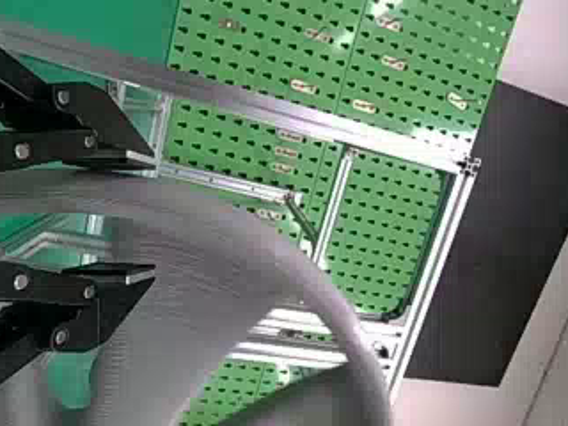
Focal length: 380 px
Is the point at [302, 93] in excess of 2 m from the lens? no
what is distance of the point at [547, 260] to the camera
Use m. 1.53 m
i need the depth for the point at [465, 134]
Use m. 1.25 m
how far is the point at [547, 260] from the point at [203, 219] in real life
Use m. 1.80 m
